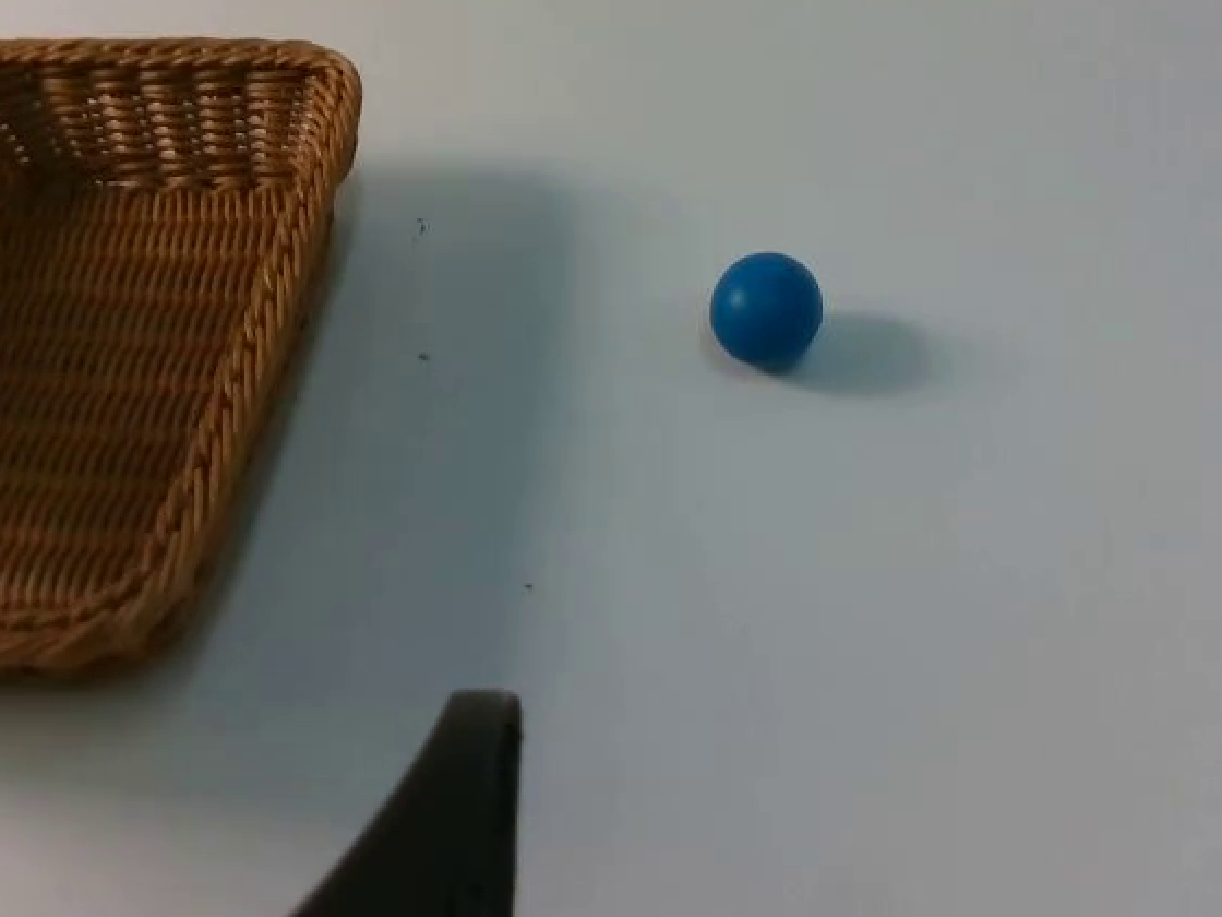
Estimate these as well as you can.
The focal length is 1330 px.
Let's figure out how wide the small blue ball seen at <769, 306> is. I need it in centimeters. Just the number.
4.3

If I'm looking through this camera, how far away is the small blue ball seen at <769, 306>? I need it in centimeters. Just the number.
49.5

